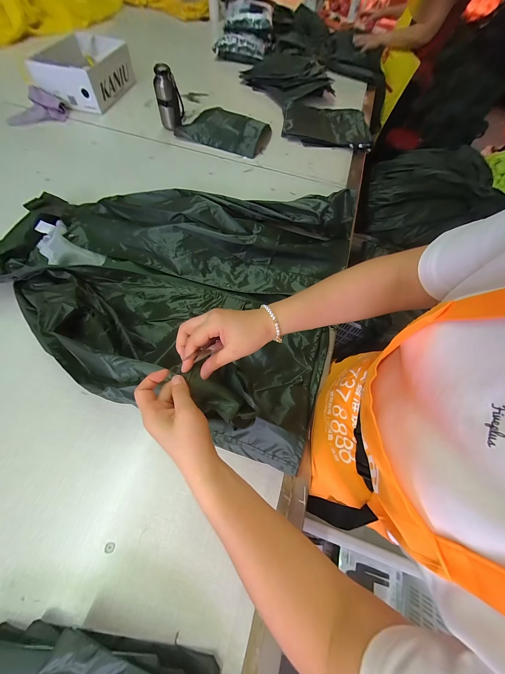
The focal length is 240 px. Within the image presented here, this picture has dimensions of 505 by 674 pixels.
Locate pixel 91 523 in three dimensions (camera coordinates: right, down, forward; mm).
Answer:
(-256, 297, 377)

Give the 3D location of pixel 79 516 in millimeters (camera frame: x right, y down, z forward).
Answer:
(-280, 290, 383)

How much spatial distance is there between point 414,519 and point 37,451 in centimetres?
56.1

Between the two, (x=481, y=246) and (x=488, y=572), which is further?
(x=481, y=246)

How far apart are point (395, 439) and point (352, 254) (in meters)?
1.36

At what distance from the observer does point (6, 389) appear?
1.524ft

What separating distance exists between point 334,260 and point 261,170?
47.3 cm

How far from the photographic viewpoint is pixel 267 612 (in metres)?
0.21

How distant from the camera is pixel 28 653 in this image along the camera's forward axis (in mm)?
294

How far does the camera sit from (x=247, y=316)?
300 millimetres

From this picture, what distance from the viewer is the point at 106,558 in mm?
358

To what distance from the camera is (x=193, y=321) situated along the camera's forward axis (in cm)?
30.2

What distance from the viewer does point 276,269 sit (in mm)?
631

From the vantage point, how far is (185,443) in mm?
246

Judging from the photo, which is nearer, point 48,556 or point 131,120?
point 48,556

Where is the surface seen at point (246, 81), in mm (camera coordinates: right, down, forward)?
(-32, -1245, 1155)

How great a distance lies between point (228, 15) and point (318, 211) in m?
1.83

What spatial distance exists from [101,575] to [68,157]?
1.20 metres

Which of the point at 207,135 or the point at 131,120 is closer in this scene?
the point at 207,135

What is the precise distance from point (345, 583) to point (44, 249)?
32.98 inches

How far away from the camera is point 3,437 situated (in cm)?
42.2

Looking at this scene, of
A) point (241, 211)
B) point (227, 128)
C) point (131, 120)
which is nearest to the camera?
point (241, 211)

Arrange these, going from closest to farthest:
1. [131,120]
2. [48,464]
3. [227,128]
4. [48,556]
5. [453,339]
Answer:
[453,339] < [48,556] < [48,464] < [227,128] < [131,120]
